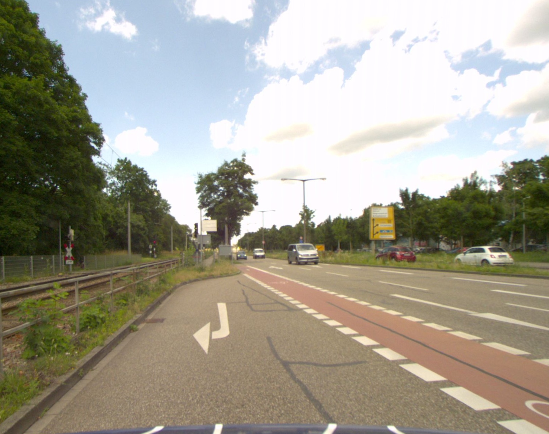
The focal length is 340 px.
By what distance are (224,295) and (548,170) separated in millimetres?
26379

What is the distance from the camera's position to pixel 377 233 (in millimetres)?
45279

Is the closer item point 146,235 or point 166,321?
point 166,321

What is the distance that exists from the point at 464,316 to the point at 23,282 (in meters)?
18.8

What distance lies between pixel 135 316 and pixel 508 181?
7442 centimetres

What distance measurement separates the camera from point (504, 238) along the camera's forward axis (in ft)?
216

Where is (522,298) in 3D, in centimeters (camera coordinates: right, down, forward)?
(677, 234, 1046)

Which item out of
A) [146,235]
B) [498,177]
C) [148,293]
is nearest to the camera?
[148,293]

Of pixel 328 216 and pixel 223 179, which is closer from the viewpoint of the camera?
pixel 223 179

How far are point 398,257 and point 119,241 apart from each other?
43.9 metres

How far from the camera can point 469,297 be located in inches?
428

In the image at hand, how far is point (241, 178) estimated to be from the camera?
4083cm

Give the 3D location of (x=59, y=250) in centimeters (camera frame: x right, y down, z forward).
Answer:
(-1753, 256, 2484)

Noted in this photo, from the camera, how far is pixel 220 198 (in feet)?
131

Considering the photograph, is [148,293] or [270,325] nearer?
[270,325]

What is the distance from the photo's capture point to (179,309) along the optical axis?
914 cm

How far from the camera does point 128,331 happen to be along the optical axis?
6105 mm

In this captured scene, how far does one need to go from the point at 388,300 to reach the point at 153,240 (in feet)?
192

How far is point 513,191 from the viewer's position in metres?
57.6

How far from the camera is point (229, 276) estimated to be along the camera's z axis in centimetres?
1966

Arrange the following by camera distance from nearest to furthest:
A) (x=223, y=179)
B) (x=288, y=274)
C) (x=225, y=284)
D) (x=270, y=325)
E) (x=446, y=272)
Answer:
(x=270, y=325) < (x=225, y=284) < (x=446, y=272) < (x=288, y=274) < (x=223, y=179)

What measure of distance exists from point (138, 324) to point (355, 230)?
61814mm

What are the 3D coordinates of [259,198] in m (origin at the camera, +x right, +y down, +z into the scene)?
(-2.15, -2.17, 40.94)
